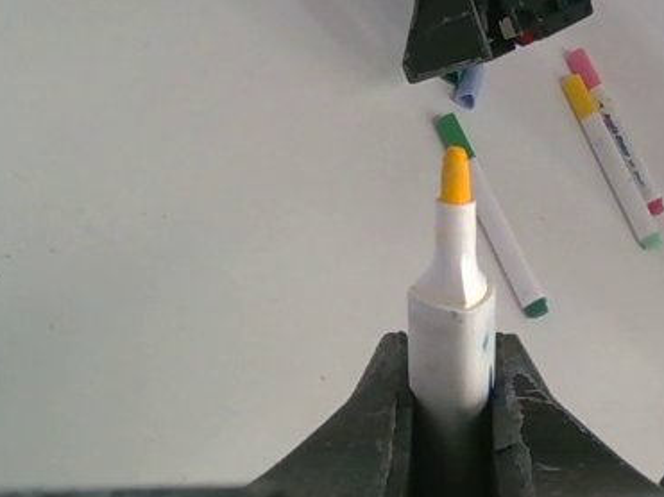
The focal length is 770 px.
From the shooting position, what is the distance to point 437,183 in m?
0.409

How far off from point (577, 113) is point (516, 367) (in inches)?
15.15

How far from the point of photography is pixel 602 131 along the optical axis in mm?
455

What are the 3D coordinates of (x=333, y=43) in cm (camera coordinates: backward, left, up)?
(-43.4, -0.3, 11.4)

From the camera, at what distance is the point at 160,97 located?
385 millimetres

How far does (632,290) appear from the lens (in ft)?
1.360

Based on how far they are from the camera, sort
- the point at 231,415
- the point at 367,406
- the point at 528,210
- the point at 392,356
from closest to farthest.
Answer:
the point at 367,406
the point at 392,356
the point at 231,415
the point at 528,210

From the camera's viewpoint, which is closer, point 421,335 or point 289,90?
point 421,335

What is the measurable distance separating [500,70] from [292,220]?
18.2cm

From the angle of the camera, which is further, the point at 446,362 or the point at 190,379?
the point at 190,379

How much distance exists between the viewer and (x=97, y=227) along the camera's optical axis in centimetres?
34.4

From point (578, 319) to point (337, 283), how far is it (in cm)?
13.3

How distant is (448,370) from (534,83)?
1.311ft

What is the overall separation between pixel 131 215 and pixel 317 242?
0.082 meters

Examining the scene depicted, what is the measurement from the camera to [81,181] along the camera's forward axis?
1.154 feet

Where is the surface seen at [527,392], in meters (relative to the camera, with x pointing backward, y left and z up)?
(-0.106, -0.028, -0.020)

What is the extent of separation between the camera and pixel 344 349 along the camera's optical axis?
1.142 feet

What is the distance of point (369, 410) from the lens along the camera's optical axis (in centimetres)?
10.3

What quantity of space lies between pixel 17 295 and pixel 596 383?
0.874 ft

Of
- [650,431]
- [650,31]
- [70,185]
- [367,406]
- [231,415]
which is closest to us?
[367,406]

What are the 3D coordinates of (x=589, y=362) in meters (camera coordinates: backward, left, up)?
(-0.384, -0.134, -0.059)

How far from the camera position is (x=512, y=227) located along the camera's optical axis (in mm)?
412
